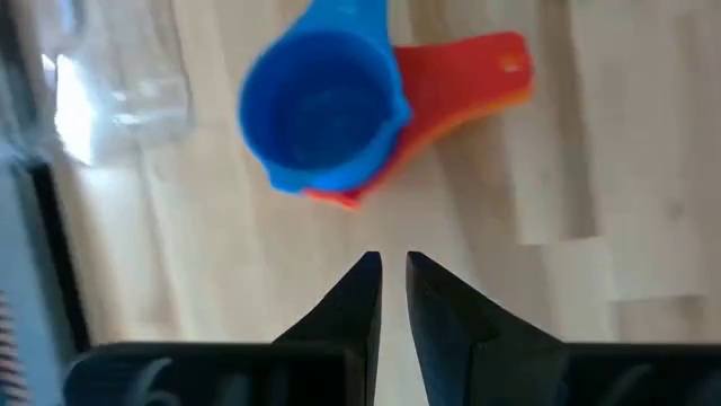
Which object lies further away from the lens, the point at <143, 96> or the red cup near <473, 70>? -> Looks like the point at <143, 96>.
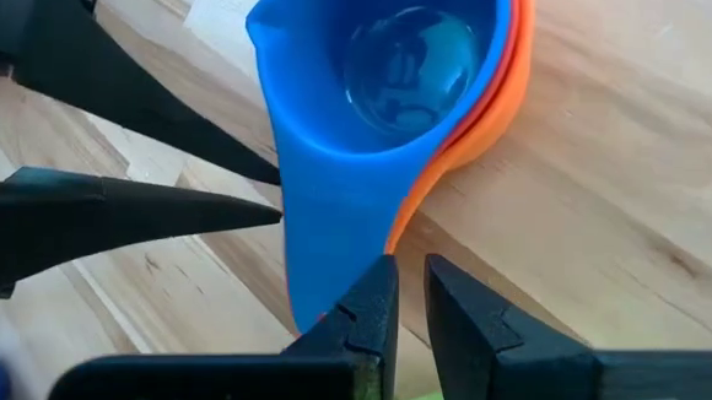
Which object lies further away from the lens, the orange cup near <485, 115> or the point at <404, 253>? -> Looks like the point at <404, 253>.
